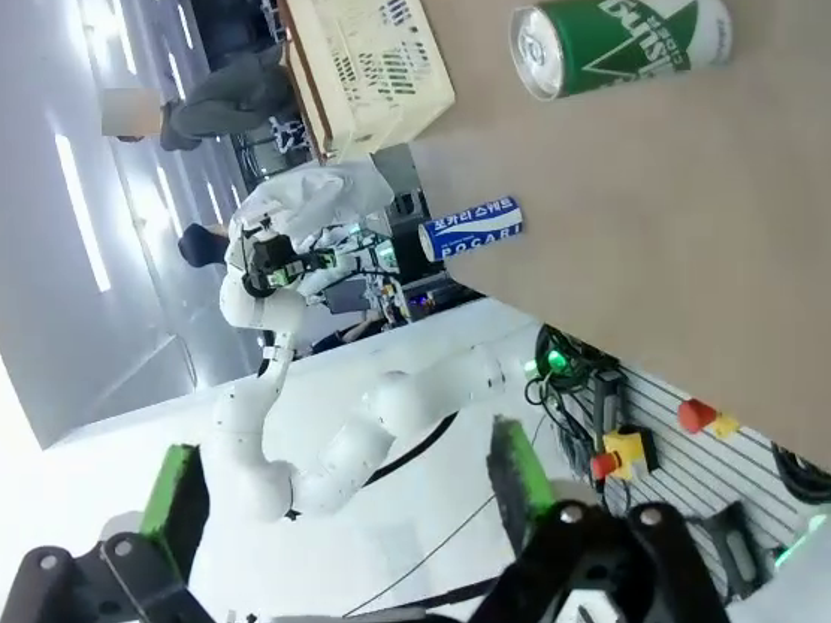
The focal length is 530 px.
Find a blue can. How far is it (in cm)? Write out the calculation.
Location: (492, 221)
Opposite edges: (421, 245), (520, 212)
Apparent size = √((520 − 421)² + (245 − 212)²) = 104 px
Physical size ≈ 13.8 cm
Depth = focal length × physical size ÷ apparent size = 530 × 13.8 ÷ 104 = 70.3 cm
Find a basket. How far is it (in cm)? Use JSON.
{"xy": [372, 82], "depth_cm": 74.1}
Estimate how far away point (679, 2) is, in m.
0.22
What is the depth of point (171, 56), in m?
6.50
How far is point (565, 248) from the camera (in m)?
0.57
